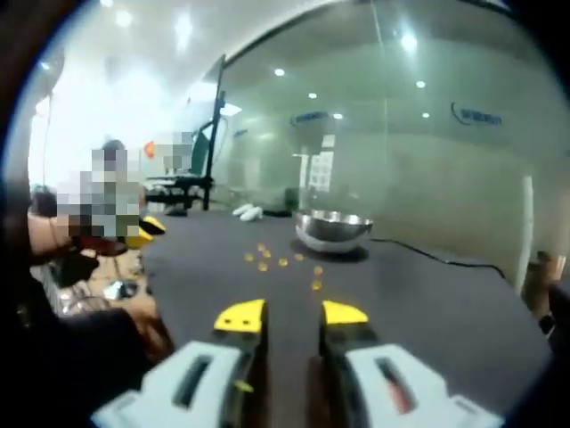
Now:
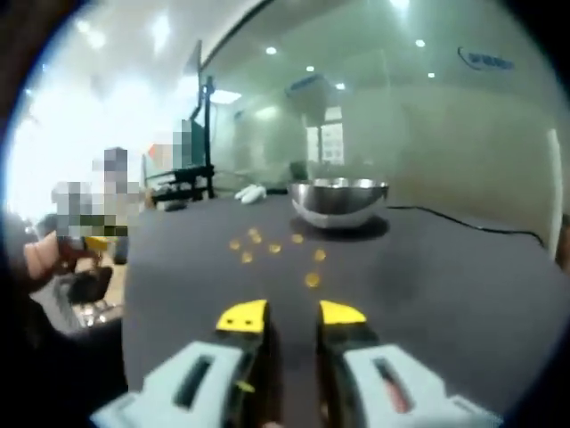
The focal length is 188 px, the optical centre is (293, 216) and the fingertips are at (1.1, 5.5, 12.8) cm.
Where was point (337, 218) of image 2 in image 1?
[331, 244]
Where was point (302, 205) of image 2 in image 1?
[304, 231]
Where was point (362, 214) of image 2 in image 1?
[350, 243]
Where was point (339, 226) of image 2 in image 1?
[331, 251]
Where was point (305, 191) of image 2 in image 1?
[308, 221]
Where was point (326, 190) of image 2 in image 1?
[323, 222]
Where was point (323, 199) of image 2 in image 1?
[321, 229]
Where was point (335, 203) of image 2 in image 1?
[330, 233]
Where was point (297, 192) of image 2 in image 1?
[301, 220]
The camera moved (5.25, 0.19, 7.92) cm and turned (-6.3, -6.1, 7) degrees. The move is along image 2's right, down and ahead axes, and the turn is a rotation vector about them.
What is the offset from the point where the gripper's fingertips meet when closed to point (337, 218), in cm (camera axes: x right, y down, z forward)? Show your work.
In image 1: (331, 244)
Lens distortion: small
Corrected for the turn = (331, 244) rotated by (6.3, 6.1, -7) degrees = (354, 218)
Shift in x = 354 - 337 = 17 px
Pixels from centre = 354 - 293 = 61 px
Depth = (focal length × move right - pixels from centre × move ahead) / shift = (188 × 5.25 - 61 × 7.92) / 17 = (987 - 483.12) / 17 = 503.88 / 17 = 29.6 cm
Right of the camera = (x - centre x) × depth / focal length = (337 - 293) × 29.6 / 188 = 6.9 cm
Down from the camera = (y - centre y) × depth / focal length = (218 - 216) × 29.6 / 188 = 0.3 cm
From the fingertips = (right, down, depth) - fingertips = (6.9, 0.3, 29.6) - (1.1, 5.5, 12.8) = (5.8, -5.2, 16.8) cm
Is that point where the fingertips would close? no
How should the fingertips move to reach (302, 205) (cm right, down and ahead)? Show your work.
In image 1: (304, 231)
Lens distortion: small
Corrected for the turn = (304, 231) rotated by (6.3, 6.1, -7) degrees = (325, 208)
Shift in x = 325 - 302 = 23 px
Pixels from centre = 325 - 293 = 32 px
Depth = (focal length × move right - pixels from centre × move ahead) / shift = (188 × 5.25 - 32 × 7.92) / 23 = (987 - 253.44) / 23 = 733.56 / 23 = 31.9 cm
Right of the camera = (x - centre x) × depth / focal length = (302 - 293) × 31.9 / 188 = 1.5 cm
Down from the camera = (y - centre y) × depth / focal length = (205 - 216) × 31.9 / 188 = -1.9 cm
From the fingertips = (right, down, depth) - fingertips = (1.5, -1.9, 31.9) - (1.1, 5.5, 12.8) = (0.4, -7.4, 19.1) cm
Is that point where the fingertips would close? no
